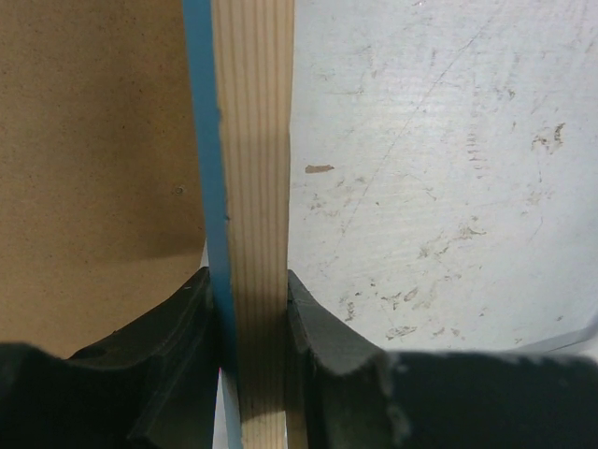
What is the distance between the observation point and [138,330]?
84 mm

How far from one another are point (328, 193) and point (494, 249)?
4.96 inches

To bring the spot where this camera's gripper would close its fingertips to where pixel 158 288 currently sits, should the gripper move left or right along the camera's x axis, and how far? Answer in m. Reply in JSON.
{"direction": "left", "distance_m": 0.040}

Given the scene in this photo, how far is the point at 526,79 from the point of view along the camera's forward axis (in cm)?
18.0

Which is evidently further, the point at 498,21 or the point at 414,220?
the point at 414,220

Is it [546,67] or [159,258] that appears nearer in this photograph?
[159,258]

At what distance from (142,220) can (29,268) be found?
0.145ft

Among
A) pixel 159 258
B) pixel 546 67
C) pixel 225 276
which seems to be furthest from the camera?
pixel 546 67

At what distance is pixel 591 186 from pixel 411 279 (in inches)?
4.61

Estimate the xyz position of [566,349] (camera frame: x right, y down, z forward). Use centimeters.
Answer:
(23.6, 11.1, 37.5)

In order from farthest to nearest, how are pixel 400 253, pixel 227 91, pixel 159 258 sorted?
pixel 400 253 → pixel 159 258 → pixel 227 91

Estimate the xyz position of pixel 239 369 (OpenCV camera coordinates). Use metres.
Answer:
(-0.015, 0.037, 0.101)

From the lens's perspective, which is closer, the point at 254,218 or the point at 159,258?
the point at 254,218

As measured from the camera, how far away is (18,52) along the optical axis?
10.2cm

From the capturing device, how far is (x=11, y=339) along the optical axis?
0.493 ft

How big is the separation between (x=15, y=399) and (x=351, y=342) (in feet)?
0.199

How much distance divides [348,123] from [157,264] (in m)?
0.093

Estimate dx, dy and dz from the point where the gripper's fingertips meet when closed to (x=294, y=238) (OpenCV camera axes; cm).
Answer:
(1.6, -1.2, 3.3)

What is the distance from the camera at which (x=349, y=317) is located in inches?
9.10

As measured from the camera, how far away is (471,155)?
0.194 metres

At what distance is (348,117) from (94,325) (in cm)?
13.4

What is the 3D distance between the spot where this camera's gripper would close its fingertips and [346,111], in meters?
0.072

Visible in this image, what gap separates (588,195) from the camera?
248mm

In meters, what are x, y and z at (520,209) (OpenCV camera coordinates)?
(0.121, -0.008, 0.232)

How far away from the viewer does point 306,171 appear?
16.4cm

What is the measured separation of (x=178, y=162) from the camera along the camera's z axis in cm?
13.7

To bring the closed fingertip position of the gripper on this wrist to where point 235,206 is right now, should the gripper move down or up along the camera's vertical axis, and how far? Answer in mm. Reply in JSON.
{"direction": "up", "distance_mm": 22}
